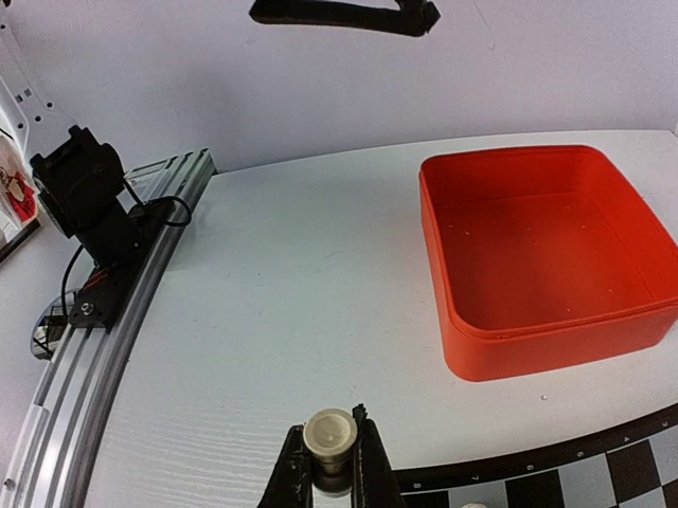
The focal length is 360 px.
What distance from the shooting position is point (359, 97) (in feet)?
1.39

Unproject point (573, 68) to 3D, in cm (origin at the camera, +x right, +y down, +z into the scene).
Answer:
(31.7, -24.4, 36.1)

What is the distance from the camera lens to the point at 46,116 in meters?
0.25

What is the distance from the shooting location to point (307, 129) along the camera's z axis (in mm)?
461

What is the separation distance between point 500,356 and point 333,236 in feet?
0.65

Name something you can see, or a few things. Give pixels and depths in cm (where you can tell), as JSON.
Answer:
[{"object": "cream chessman", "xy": [329, 432], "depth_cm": 8.1}, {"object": "board", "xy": [625, 471]}]

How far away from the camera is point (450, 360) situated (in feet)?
0.71

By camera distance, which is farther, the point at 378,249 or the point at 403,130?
the point at 403,130

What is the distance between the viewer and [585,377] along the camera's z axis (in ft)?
0.64

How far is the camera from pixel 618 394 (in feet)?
0.58

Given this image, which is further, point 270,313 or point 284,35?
point 284,35

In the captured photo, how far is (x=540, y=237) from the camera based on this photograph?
287mm

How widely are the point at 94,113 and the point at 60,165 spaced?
26.9 cm

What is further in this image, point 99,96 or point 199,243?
point 99,96

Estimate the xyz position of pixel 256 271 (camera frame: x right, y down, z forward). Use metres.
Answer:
(-0.069, 0.016, 0.335)

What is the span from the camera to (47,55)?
386mm

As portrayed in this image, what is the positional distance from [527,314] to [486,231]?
0.09m

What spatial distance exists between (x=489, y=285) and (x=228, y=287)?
227 mm
